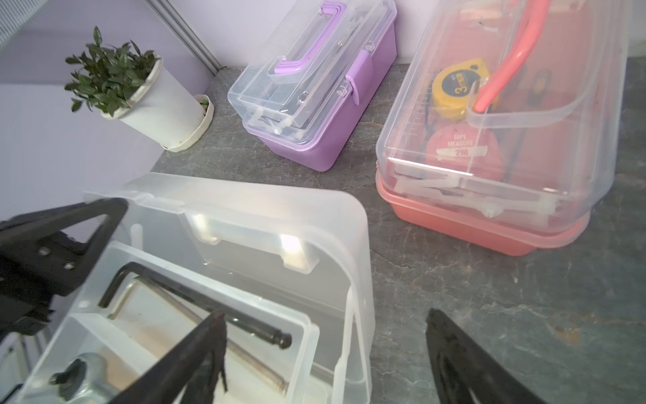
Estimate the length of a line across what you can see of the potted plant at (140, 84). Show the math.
Real size ≈ 15.3 cm
Opposite edges: (125, 122), (153, 52)
Size in pixels = √((153 − 125)² + (122 − 52)²) = 75 px
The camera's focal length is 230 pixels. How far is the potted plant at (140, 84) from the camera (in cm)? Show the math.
Depth = focal length × real size / size in pixels = 230 × 15.3 / 75 = 46.9 cm
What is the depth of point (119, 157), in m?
0.571
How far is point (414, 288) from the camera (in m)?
0.245
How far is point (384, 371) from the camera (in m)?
0.227
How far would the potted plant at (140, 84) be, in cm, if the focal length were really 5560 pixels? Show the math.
Depth = focal length × real size / size in pixels = 5560 × 15.3 / 75 = 1134.2 cm
